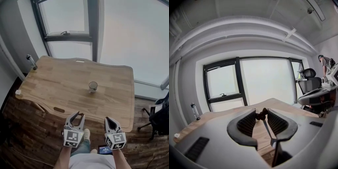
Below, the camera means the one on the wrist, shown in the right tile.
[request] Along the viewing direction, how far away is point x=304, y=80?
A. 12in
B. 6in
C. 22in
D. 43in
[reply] C
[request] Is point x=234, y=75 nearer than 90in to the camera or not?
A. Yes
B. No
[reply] A
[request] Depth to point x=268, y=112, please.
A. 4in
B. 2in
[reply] A
